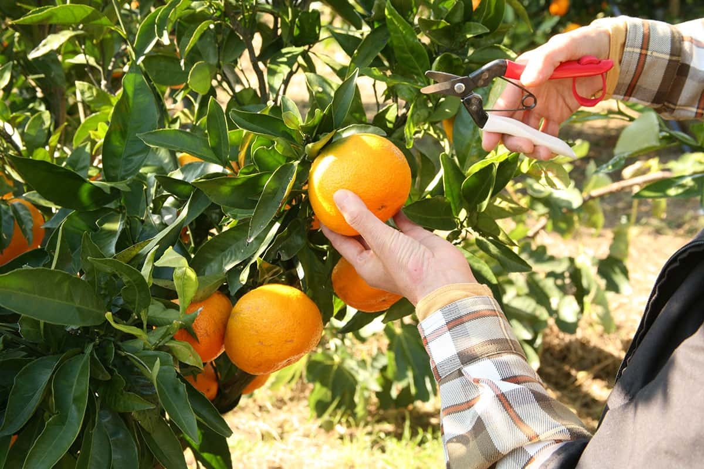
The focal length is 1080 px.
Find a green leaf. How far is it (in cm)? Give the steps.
Location: (128, 128)
Edges: (117, 180), (141, 71)
Size in the image = sqrt((141 - 117)^2 + (180 - 71)^2) = 112 px
Actual size: about 9.5 cm
Distance = focal length * actual size / size in the image = 1080 * 9.5 / 112 = 91.6 cm
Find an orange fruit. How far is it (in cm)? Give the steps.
Location: (359, 178)
Edges: (308, 196), (407, 162)
Size in the image = sqrt((407 - 308)^2 + (196 - 162)^2) = 105 px
Actual size: about 8.2 cm
Distance = focal length * actual size / size in the image = 1080 * 8.2 / 105 = 84.3 cm
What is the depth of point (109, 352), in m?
0.816
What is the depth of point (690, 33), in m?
1.076
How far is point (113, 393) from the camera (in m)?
0.812
